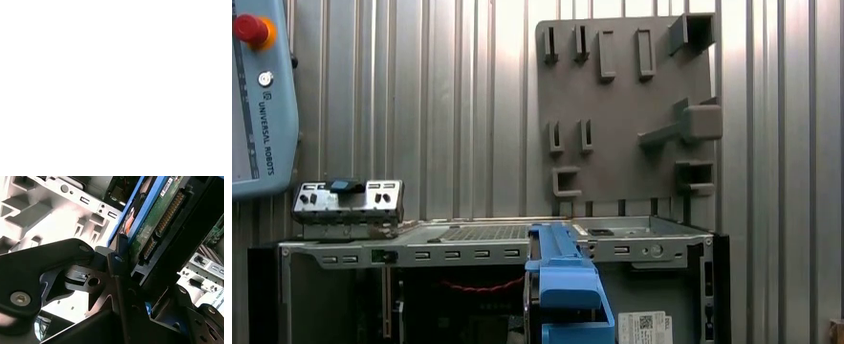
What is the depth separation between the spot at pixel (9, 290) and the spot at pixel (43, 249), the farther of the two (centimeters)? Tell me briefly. Close to 2.7 centimetres.
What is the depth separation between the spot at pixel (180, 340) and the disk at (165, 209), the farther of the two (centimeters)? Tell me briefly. Close to 2.7 centimetres.
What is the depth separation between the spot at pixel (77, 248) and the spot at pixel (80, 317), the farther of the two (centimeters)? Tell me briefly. Close to 46.8 centimetres.
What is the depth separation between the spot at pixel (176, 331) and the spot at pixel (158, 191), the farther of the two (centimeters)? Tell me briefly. Close to 4.6 centimetres.
